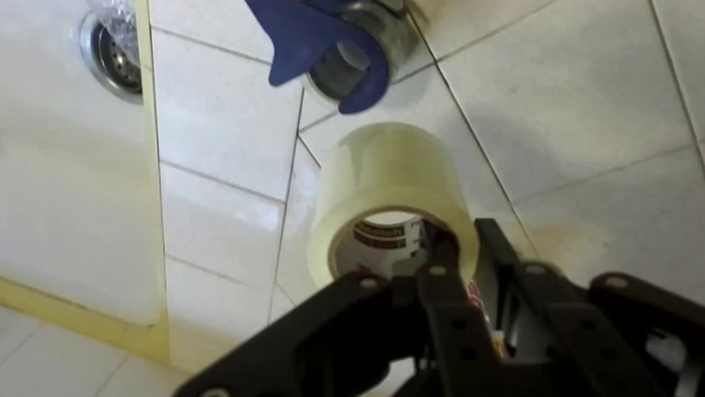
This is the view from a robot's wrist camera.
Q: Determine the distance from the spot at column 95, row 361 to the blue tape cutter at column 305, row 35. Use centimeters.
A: They're about 49.3cm apart.
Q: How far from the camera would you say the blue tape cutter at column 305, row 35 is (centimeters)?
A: Looks like 23.3cm.
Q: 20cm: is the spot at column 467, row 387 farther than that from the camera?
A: no
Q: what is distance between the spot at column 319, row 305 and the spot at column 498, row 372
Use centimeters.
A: About 4.4cm apart.
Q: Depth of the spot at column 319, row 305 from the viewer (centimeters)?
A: 11.1cm from the camera.
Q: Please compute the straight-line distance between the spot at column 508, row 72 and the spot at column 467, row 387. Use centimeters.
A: approx 22.9cm
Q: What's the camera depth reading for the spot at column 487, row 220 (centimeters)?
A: Depth: 16.4cm.
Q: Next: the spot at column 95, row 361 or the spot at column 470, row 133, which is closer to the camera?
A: That's the spot at column 470, row 133.
